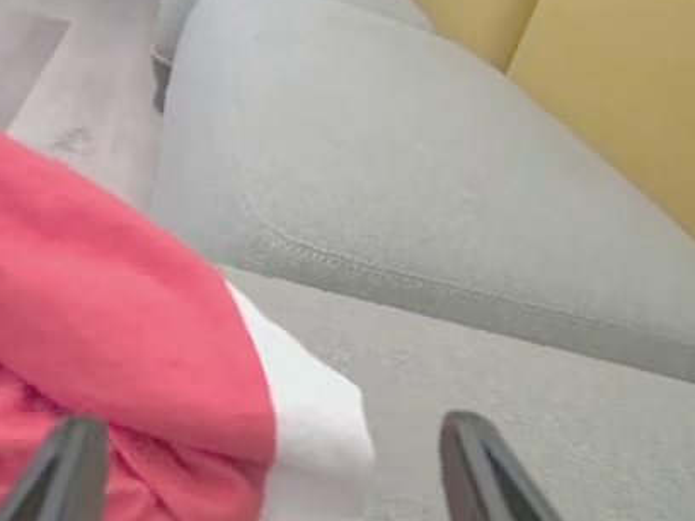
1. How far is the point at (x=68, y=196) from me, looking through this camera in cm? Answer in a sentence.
The z-distance from the camera to the point at (x=68, y=196) is 22.6 cm.
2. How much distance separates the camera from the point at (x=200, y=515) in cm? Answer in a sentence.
Seen from the camera, the point at (x=200, y=515) lies at a depth of 18.2 cm.
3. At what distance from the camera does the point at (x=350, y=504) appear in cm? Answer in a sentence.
In camera coordinates, the point at (x=350, y=504) has a depth of 20.9 cm.
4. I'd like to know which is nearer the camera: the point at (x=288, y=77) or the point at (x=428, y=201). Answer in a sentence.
For the point at (x=288, y=77) versus the point at (x=428, y=201), closer to the camera is the point at (x=428, y=201).
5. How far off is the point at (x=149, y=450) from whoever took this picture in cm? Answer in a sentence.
Seen from the camera, the point at (x=149, y=450) lies at a depth of 18.7 cm.
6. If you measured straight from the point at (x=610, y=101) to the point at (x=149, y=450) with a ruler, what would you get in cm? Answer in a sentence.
The point at (x=610, y=101) and the point at (x=149, y=450) sit about 123.5 cm from each other.
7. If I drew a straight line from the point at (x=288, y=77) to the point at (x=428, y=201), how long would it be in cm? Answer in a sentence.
The Euclidean distance from the point at (x=288, y=77) to the point at (x=428, y=201) measures 30.4 cm.
